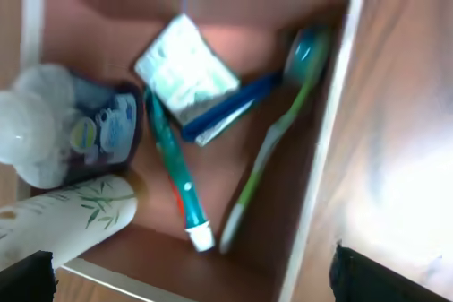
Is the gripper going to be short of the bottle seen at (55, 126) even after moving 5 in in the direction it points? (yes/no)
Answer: no
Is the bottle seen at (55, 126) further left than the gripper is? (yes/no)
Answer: yes
